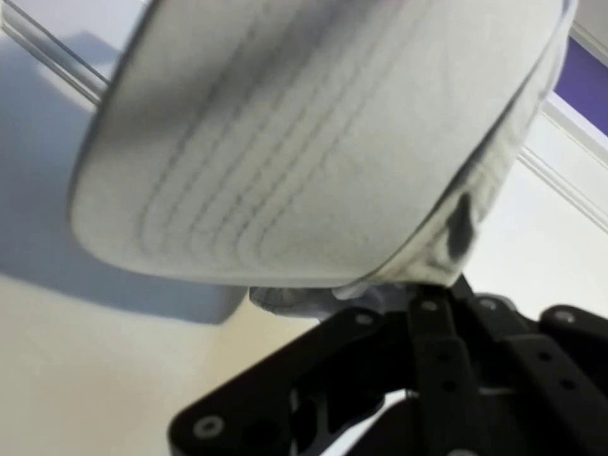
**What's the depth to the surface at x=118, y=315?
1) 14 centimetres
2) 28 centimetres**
2

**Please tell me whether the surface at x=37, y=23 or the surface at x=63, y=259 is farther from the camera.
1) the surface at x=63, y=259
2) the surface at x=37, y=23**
2

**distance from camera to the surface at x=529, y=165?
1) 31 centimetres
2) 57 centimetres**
2

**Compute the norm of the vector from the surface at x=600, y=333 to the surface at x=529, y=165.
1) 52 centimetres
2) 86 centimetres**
1

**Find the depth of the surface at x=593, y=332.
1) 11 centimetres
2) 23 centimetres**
1

